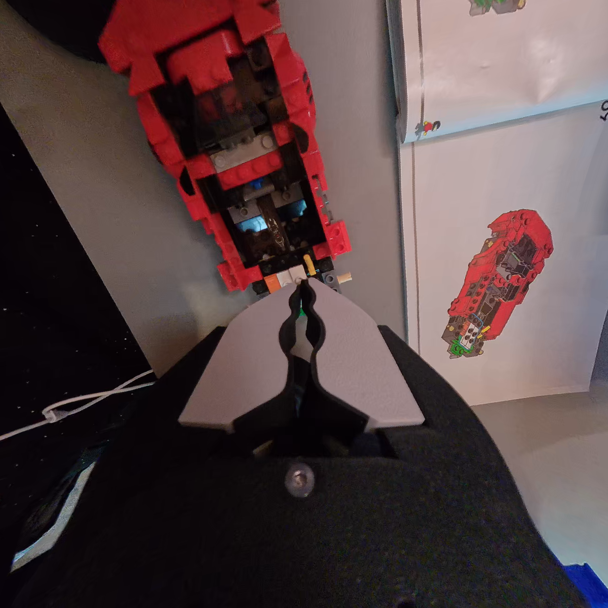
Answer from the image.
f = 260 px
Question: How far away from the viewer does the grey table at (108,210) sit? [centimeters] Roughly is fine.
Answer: Maybe 14 centimeters.

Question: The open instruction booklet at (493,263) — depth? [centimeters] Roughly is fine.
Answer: Roughly 15 centimeters.

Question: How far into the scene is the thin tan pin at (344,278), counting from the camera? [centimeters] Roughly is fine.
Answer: About 15 centimeters.

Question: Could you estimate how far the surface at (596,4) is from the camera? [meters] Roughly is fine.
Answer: Estimated at 0.11 meters.

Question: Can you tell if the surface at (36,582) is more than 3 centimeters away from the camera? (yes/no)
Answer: yes

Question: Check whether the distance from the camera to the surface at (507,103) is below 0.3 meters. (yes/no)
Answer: yes

